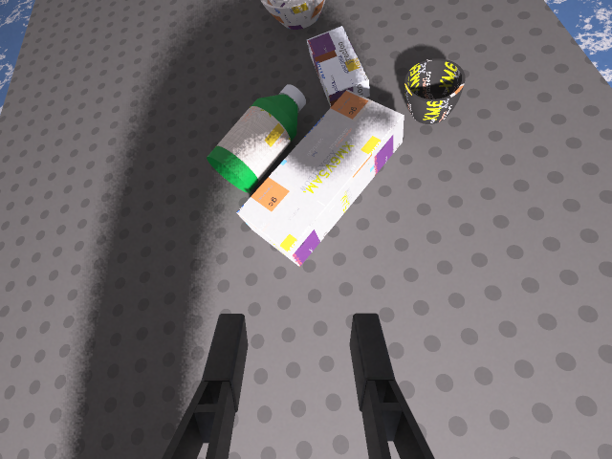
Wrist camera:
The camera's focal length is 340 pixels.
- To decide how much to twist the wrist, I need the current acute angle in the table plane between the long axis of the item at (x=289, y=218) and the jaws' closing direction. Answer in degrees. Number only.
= 49
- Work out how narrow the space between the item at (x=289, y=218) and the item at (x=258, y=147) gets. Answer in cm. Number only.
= 2.1
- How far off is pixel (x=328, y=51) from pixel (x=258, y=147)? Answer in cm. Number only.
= 16.7
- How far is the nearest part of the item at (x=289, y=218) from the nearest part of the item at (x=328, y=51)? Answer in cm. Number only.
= 2.0
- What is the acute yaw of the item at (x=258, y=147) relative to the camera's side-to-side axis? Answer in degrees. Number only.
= 53
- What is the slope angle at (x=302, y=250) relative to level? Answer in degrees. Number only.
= 90
